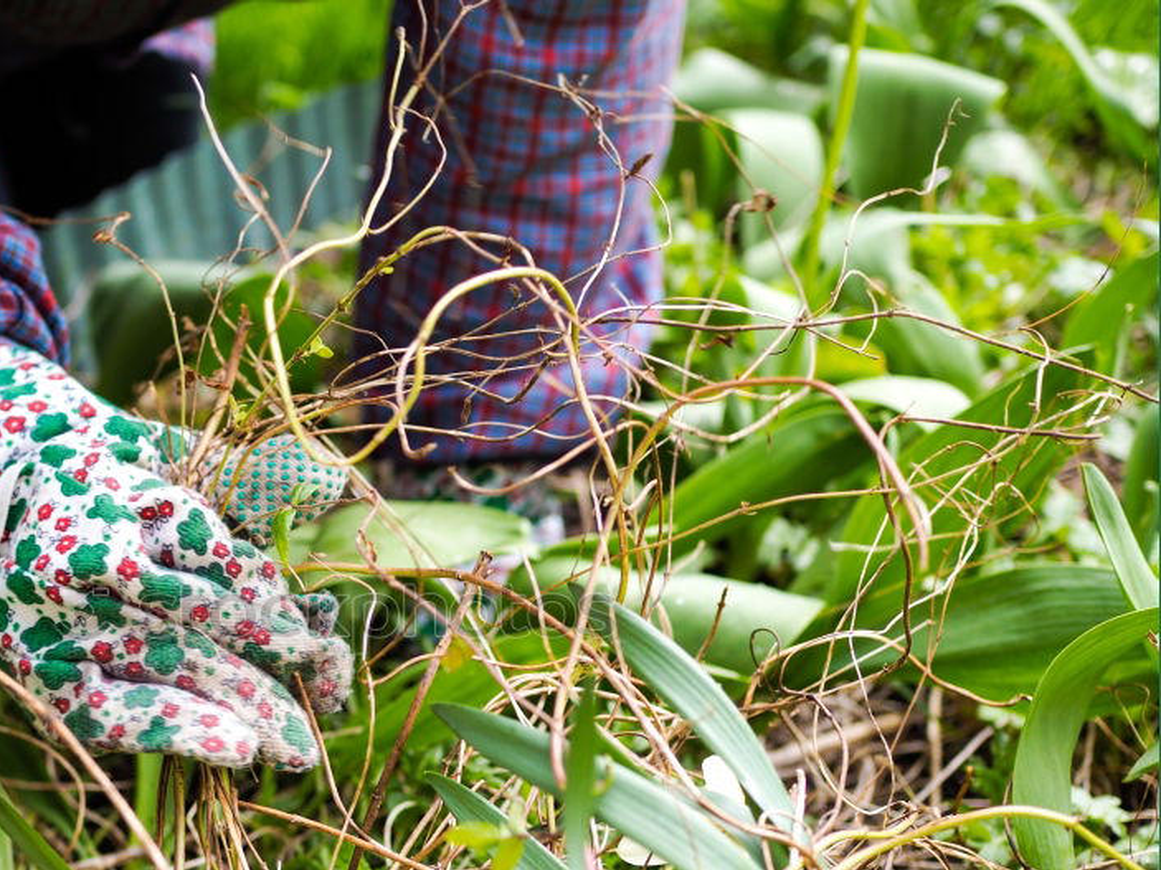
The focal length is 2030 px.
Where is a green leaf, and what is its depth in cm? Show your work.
Position in the image: (907, 116)
Opposite edges: (846, 154), (980, 73)
Size in pixels = √((980 - 846)² + (154 - 73)²) = 157 px
Physical size ≈ 8.0 cm
Distance = focal length · physical size / size in pixels = 2030 · 8.0 / 157 = 103.4 cm
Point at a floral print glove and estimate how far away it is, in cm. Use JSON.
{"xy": [118, 567], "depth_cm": 65.7}
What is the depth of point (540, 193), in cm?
84.7
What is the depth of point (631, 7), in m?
0.83
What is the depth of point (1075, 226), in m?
1.20
